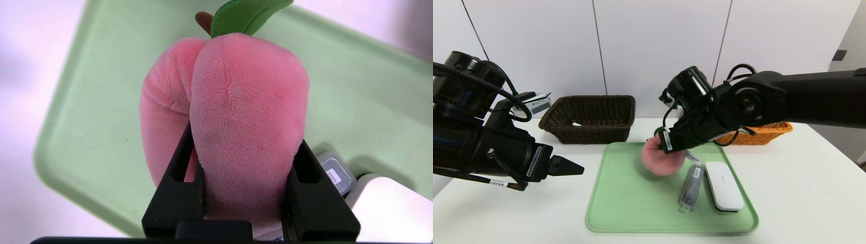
[INFO] the spot at (321, 177) vs the spot at (45, 31) farther: The spot at (45, 31)
[INFO] deeper object, the spot at (267, 28) vs the spot at (236, 161): The spot at (267, 28)
[INFO] the spot at (170, 199) vs the spot at (118, 222) farther: The spot at (118, 222)
[INFO] the spot at (28, 128) range from camera: 25.2 centimetres
[INFO] est. distance the spot at (236, 161) to the spot at (170, 199): 2.6 centimetres
[INFO] measured distance the spot at (28, 128) to the spot at (321, 177): 31.1 centimetres
